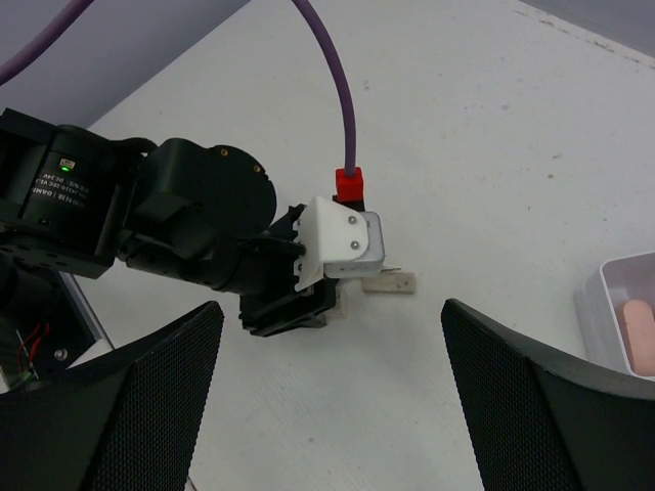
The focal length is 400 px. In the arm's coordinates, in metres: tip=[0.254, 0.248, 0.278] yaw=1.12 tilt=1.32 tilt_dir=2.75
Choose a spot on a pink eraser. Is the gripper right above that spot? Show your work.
Pink eraser: pixel (636, 312)
Where the gripper would land: (395, 384)
Error right in the picture ≈ 0.205 m
Error up in the picture ≈ 0.047 m
Picture right, in the arm's axes = (cos(yaw), sin(yaw)) = (cos(1.12), sin(1.12)) = (0.436, 0.900)
Picture up, in the arm's axes = (-sin(yaw), cos(yaw)) = (-0.900, 0.436)
Move = error right × picture right + error up × picture up = 0.205 × (0.436, 0.900) + 0.047 × (-0.900, 0.436) = (0.047, 0.205) m
New position = tip + move = (0.254, 0.248) + (0.047, 0.205) = (0.301, 0.453) m
Distance to move = √(0.047² + 0.205²) = 0.210 m
Lined up (within 0.02 m)? 0.210 ≥ 0.02, so no
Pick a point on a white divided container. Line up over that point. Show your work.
White divided container: pixel (626, 278)
Where the gripper would land: (395, 384)
Error right in the picture ≈ 0.210 m
Error up in the picture ≈ 0.080 m
Picture right, in the arm's axes = (cos(yaw), sin(yaw)) = (cos(1.12), sin(1.12)) = (0.436, 0.900)
Picture up, in the arm's axes = (-sin(yaw), cos(yaw)) = (-0.900, 0.436)
Move = error right × picture right + error up × picture up = 0.210 × (0.436, 0.900) + 0.080 × (-0.900, 0.436) = (0.020, 0.224) m
New position = tip + move = (0.254, 0.248) + (0.020, 0.224) = (0.274, 0.472) m
Distance to move = √(0.020² + 0.224²) = 0.225 m
Lined up already (within 0.02 m)? 0.225 ≥ 0.02, so no
